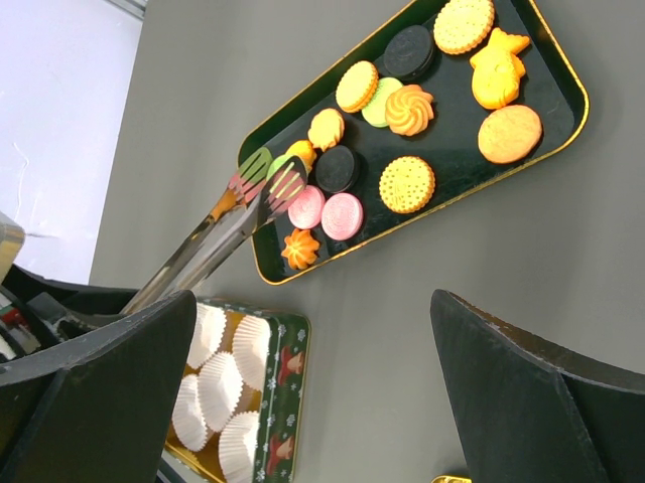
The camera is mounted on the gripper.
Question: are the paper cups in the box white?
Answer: Yes, they're white.

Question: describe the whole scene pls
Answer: A gold-rimmed dark tray with yellow, orange, pink, green and black cookies sits on a grey surface, with tongs over its left end. Below it is a green box with a festive pattern, holding white fluted paper cups. Dark gripper parts show at the bottom left and bottom right, and there's a bright white area at the top left.

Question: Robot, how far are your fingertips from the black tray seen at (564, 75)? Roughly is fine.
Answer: 24 cm

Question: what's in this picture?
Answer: A wrist-camera view of a grey table with a dark tray of assorted cookies, a pair of tongs reaching over it, and a patterned box holding white paper cups.

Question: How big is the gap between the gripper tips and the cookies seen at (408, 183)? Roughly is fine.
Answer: 20 cm

